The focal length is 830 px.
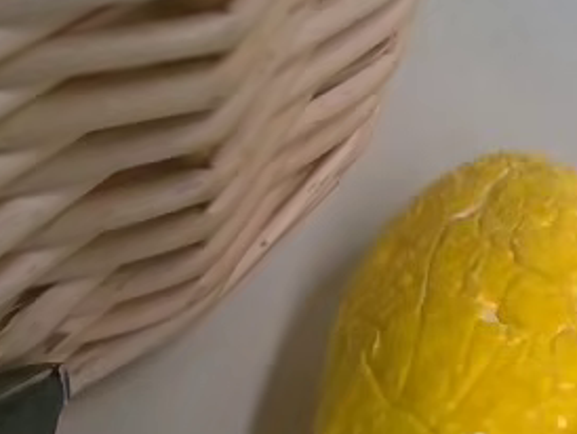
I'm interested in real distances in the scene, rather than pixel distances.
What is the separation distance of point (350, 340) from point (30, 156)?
1.74 inches

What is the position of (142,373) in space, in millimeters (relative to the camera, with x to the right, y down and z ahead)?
(-23, 25, 130)

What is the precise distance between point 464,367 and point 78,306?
0.153ft

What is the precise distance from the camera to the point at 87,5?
68mm

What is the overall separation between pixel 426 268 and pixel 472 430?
0.02 m

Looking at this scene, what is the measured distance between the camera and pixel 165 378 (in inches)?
5.14

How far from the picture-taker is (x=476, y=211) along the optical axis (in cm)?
10.4

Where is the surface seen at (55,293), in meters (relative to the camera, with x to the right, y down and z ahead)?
(-0.027, 0.009, 0.097)

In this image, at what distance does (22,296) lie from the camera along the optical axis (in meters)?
0.09

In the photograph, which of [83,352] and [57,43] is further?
[83,352]

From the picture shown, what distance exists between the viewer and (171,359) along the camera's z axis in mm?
133

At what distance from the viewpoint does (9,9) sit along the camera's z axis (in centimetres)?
6.5

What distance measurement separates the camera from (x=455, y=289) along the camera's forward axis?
0.10 m

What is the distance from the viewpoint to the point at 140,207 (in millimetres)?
94

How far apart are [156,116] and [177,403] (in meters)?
0.06

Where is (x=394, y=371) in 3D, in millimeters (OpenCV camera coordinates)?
(12, 17, 91)

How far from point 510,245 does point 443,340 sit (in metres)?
0.02

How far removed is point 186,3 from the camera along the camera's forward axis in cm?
7.4

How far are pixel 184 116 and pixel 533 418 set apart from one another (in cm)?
4.8

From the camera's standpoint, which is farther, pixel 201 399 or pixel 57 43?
pixel 201 399
